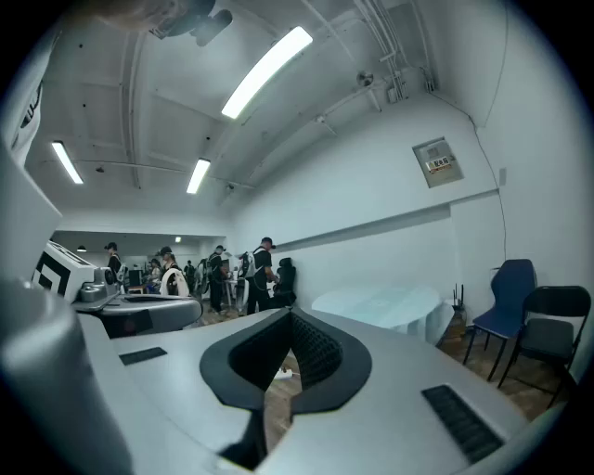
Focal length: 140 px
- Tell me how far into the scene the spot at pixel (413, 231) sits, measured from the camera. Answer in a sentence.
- The z-distance from the camera to the spot at pixel (413, 231) is 1.36 m.
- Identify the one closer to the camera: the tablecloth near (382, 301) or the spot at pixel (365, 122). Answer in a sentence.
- The tablecloth near (382, 301) and the spot at pixel (365, 122) differ in depth, and the closer of them is the tablecloth near (382, 301).
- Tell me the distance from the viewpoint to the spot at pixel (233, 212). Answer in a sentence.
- In this image, the depth of the spot at pixel (233, 212) is roughly 4.12 m.
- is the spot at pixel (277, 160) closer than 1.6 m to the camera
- no
